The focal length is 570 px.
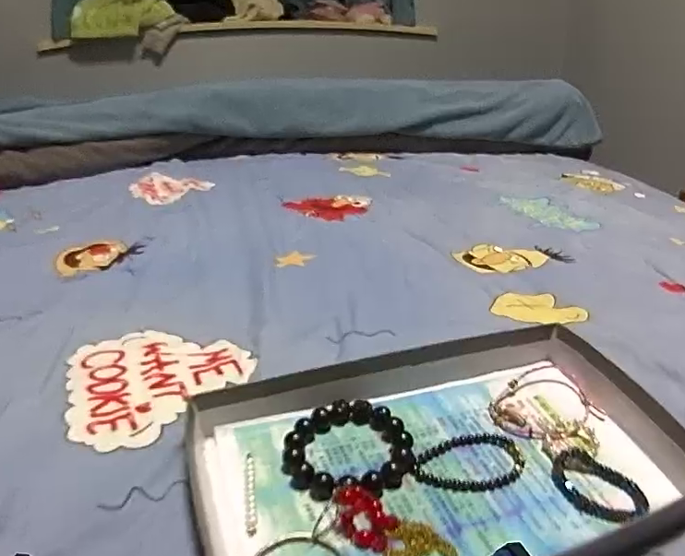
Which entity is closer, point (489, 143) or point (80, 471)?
point (80, 471)

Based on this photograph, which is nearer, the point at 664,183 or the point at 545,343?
the point at 545,343

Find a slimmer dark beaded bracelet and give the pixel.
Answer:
(469, 465)

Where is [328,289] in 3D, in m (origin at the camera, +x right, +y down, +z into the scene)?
(-0.014, 0.012, 0.572)

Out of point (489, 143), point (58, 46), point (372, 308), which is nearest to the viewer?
point (372, 308)

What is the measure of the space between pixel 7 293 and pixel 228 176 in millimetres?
512

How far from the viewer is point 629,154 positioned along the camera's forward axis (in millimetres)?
2102

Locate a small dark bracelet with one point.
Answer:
(596, 488)

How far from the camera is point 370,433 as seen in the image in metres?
0.36

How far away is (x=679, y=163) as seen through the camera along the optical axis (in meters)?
1.81

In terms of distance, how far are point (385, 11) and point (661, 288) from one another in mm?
2122

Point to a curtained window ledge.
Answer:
[232,28]

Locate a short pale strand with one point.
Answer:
(249,498)

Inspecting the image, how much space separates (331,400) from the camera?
1.257ft

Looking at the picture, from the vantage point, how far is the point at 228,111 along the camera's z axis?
3.778 feet

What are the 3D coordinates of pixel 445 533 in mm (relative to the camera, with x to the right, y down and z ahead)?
(60, 137, 286)

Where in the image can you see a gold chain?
(422, 548)

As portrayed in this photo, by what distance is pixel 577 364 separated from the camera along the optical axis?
0.41 meters

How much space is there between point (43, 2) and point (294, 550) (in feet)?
7.56

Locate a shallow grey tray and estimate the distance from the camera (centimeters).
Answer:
[629,393], 36.3 centimeters

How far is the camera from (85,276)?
0.60 metres

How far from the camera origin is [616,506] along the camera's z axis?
0.979 ft

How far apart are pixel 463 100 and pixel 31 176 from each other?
0.95m
